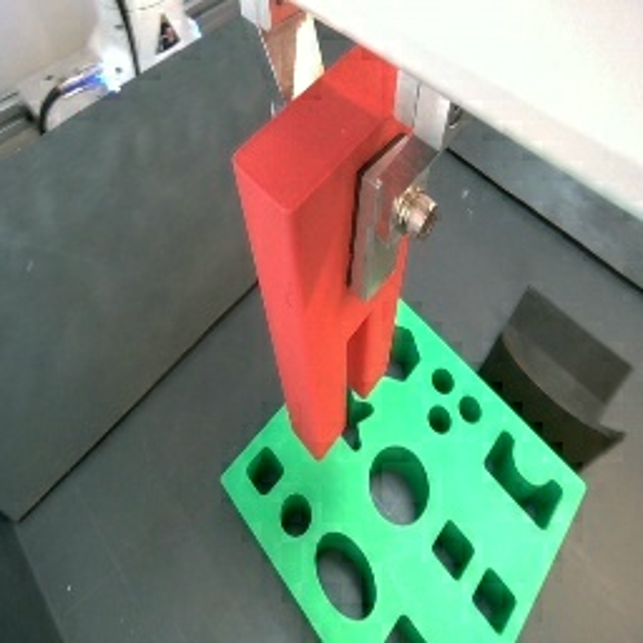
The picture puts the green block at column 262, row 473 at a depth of 37.2 centimetres.
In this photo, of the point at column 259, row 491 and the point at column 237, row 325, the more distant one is the point at column 237, row 325.
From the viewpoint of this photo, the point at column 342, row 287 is 14.6 centimetres away.
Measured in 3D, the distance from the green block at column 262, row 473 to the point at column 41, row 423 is 20.5 centimetres.
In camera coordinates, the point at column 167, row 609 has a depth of 33.9 centimetres.
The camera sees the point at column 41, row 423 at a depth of 35.7 centimetres.
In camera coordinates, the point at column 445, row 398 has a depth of 37.4 centimetres.
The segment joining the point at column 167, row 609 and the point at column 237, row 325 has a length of 22.7 centimetres.
